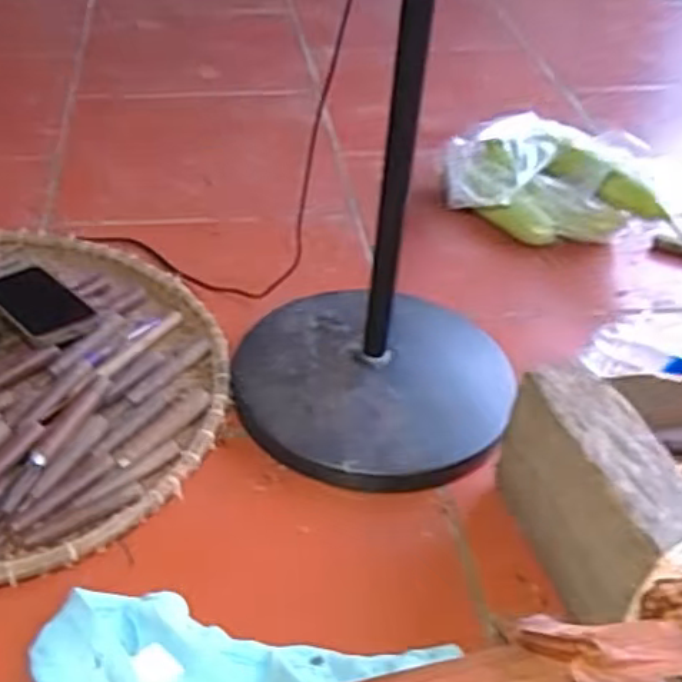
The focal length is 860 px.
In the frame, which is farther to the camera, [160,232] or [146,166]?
[146,166]

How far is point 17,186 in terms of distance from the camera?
117.5cm

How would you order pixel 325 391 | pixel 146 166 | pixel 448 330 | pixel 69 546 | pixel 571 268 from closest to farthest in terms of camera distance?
pixel 69 546 < pixel 325 391 < pixel 448 330 < pixel 571 268 < pixel 146 166

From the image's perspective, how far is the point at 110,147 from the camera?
1.27 meters

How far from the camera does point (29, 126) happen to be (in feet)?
4.08

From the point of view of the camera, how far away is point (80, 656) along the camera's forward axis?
0.59 m

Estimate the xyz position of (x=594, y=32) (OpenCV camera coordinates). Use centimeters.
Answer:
(45.6, -56.4, 176.4)

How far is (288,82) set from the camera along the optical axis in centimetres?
150.9

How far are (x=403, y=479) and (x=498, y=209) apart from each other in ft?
1.58

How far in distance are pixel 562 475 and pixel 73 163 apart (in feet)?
2.83

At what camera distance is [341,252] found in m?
1.09

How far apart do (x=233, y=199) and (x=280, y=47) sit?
64.5 cm

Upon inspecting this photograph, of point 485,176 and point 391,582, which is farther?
point 485,176

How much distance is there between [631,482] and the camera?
623 millimetres

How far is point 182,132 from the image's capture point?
1332 millimetres

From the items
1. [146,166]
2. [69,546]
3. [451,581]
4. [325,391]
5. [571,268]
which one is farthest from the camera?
[146,166]

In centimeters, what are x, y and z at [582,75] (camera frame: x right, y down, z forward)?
(39.5, -43.9, 158.7)

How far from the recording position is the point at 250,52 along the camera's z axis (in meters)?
1.68

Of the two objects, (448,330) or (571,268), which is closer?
(448,330)

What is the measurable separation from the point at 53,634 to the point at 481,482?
40.1cm

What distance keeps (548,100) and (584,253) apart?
384 millimetres

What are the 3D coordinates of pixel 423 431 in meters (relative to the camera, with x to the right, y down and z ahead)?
(0.071, 0.083, 0.786)

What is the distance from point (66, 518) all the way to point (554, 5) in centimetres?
154.2
